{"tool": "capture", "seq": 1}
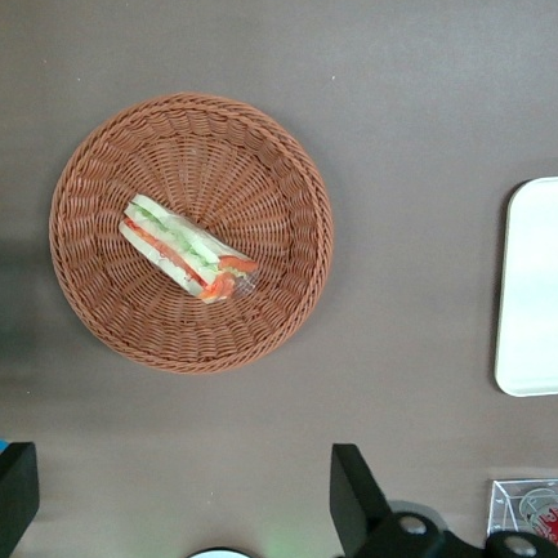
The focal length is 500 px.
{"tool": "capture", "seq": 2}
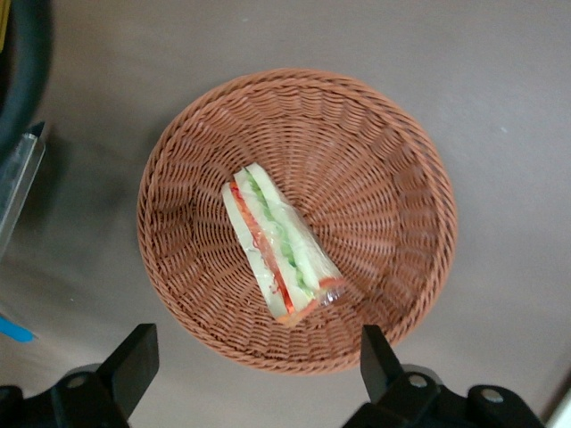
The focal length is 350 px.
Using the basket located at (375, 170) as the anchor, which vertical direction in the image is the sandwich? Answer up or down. Down
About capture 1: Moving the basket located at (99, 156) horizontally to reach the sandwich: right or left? Right
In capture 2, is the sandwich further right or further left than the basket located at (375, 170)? Left
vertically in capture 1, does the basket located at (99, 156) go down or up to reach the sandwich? Down
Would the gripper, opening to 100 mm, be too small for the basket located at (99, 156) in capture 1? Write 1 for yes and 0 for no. 1
